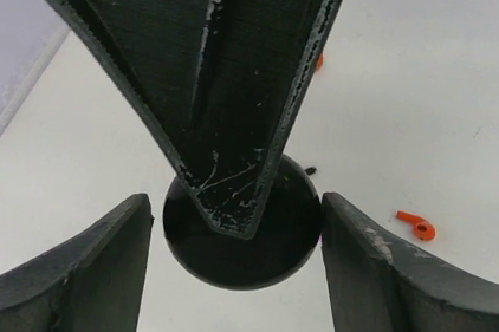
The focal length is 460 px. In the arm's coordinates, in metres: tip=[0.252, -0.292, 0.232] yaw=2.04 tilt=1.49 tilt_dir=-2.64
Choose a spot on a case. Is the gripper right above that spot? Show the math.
Case: pixel (240, 245)
Where the gripper would land: (234, 202)
Offset right in the picture ≈ 0.005 m
Offset up in the picture ≈ -0.017 m
Picture right, in the arm's axes = (cos(yaw), sin(yaw)) = (cos(2.04), sin(2.04)) = (-0.452, 0.892)
Picture up, in the arm's axes = (-sin(yaw), cos(yaw)) = (-0.892, -0.452)
Move = offset right × picture right + offset up × picture up = 0.005 × (-0.452, 0.892) + (-0.017) × (-0.892, -0.452) = (0.013, 0.012) m
Goal = tip + move = (0.252, -0.292) + (0.013, 0.012) = (0.265, -0.280) m
Distance to move = √(0.013² + 0.012²) = 0.018 m
Lined up (within 0.02 m)? 0.018 < 0.02, so yes
